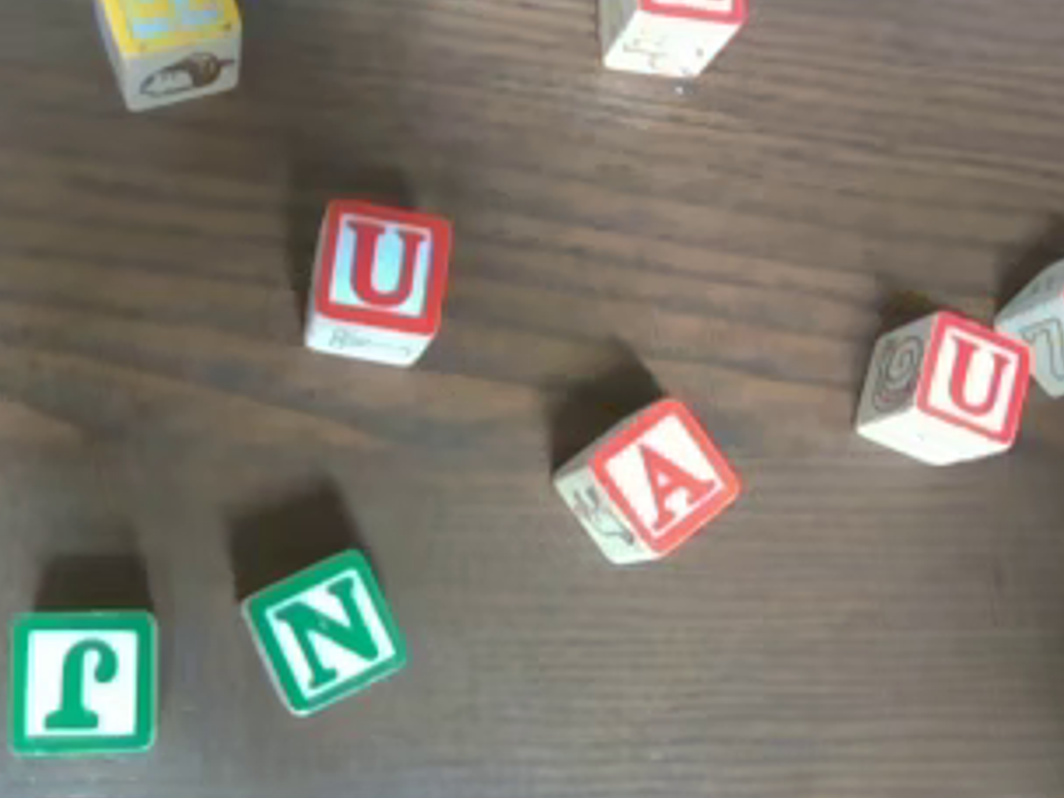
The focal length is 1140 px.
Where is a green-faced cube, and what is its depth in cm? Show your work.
Position in the image: (323, 624)
Opposite edges: (268, 663), (387, 603)
Span in the image = √((387 - 268)² + (663 - 603)²) = 133 px
Actual span ≈ 3.0 cm
Depth = focal length · actual span / span in the image = 1140 · 3.0 / 133 = 25.7 cm
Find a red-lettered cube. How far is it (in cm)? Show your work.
Position in the image: (649, 484)
Opposite edges: (589, 530), (710, 439)
Span in the image = √((710 - 589)² + (530 - 439)²) = 151 px
Actual span ≈ 3.7 cm
Depth = focal length · actual span / span in the image = 1140 · 3.7 / 151 = 27.9 cm
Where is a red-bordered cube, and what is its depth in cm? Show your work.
Position in the image: (383, 246)
Opposite edges: (365, 360), (393, 208)
Span in the image = √((393 - 365)² + (360 - 208)²) = 155 px
Actual span ≈ 3.8 cm
Depth = focal length · actual span / span in the image = 1140 · 3.8 / 155 = 27.9 cm
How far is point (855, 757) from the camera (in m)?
0.31
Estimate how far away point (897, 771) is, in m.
0.31
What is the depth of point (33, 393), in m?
0.28
